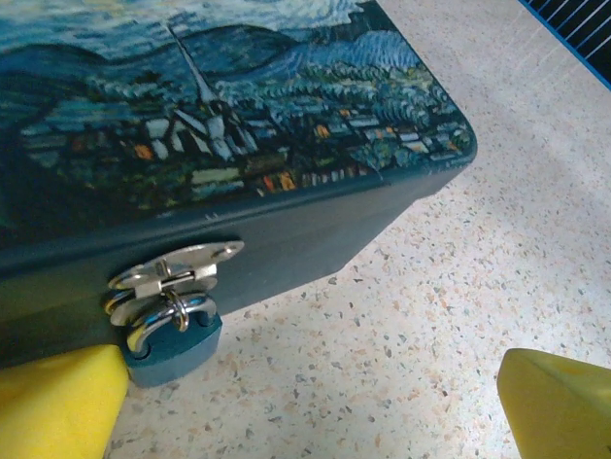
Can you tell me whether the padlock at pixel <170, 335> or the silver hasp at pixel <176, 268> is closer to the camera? silver hasp
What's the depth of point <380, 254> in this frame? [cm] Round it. 17
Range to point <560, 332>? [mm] 190
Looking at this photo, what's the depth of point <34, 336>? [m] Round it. 0.07
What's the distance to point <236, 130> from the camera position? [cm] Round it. 7
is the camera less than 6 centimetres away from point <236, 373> No
